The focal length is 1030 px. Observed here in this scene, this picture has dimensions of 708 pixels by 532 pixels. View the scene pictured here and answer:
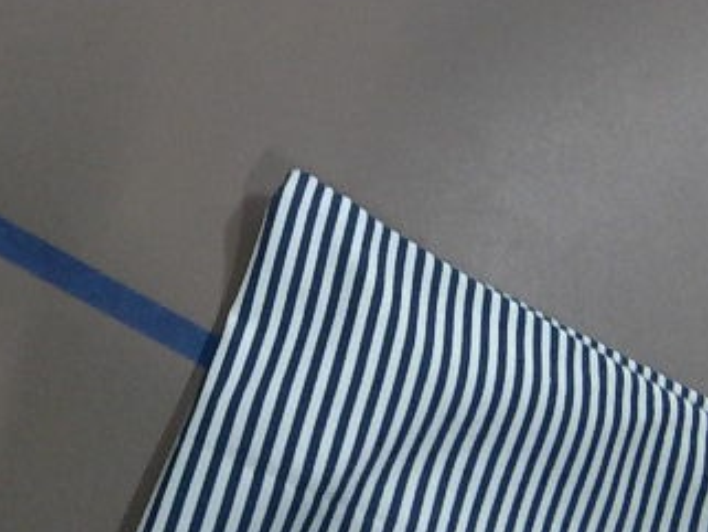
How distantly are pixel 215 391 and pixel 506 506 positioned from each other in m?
0.097

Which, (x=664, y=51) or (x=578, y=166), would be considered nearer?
(x=578, y=166)

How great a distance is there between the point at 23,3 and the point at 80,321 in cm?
10.1

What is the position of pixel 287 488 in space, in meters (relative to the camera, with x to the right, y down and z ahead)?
(-0.019, 0.063, 0.300)

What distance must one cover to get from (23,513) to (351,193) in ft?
0.449

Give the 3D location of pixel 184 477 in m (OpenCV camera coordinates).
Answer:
(-0.047, 0.059, 0.289)

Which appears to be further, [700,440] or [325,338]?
[700,440]

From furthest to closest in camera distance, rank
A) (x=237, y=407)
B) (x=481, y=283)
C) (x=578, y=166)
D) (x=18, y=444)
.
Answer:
(x=578, y=166), (x=481, y=283), (x=237, y=407), (x=18, y=444)

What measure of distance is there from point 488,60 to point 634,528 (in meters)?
0.163

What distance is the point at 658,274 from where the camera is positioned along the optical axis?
0.370 metres

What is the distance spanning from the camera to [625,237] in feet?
1.210

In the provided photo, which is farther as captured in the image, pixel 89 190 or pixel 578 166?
pixel 578 166

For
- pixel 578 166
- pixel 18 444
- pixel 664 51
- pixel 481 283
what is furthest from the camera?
pixel 664 51

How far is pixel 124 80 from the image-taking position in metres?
0.313

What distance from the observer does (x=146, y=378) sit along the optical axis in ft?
0.964

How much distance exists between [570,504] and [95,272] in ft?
0.534

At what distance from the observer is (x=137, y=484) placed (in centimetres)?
28.6

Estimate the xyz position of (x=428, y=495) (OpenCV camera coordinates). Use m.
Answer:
(0.022, 0.068, 0.315)

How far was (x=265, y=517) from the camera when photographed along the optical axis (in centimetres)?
29.6

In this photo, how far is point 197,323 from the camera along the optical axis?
0.303 metres

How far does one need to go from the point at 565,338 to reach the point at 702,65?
0.445 feet

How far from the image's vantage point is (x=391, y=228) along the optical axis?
334 mm

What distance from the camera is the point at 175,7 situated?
1.066 ft
